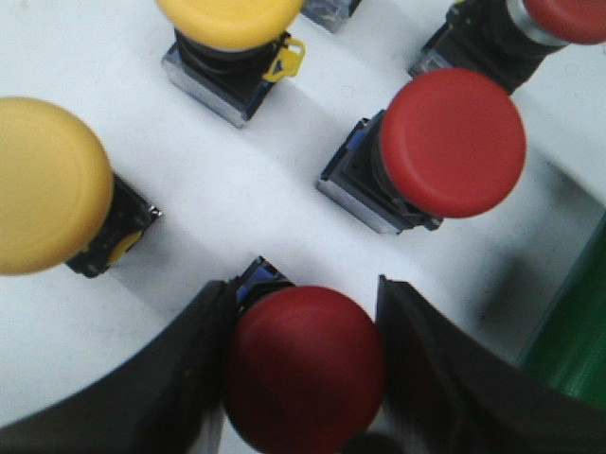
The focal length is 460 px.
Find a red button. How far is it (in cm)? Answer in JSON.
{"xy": [453, 139], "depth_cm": 11.5}
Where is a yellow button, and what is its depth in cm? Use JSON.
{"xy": [55, 170], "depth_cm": 9.8}
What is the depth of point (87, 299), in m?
0.167
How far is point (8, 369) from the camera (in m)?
0.161
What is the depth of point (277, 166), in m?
0.184
